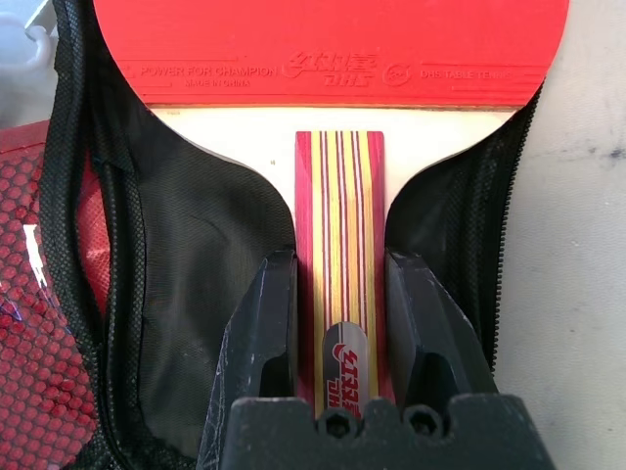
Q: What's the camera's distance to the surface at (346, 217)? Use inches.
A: 4.1in.
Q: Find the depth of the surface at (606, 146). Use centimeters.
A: 12.6cm.
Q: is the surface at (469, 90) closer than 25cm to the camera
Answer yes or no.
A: Yes.
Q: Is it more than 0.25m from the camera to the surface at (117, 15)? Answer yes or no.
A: No.
